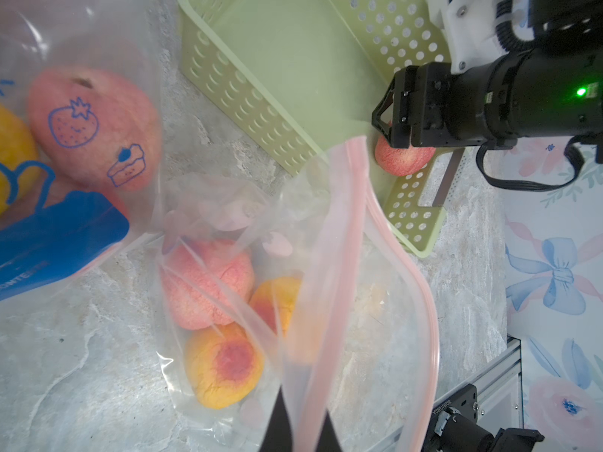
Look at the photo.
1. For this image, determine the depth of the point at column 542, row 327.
~0.529 m.
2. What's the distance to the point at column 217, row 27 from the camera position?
~0.234 m.
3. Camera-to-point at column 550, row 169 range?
~0.503 m.
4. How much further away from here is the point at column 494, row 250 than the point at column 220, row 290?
~0.310 m.
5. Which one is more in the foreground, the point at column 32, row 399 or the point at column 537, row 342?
The point at column 32, row 399.
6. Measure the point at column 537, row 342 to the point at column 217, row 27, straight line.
~0.770 m.
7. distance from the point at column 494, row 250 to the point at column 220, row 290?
~0.538 m.
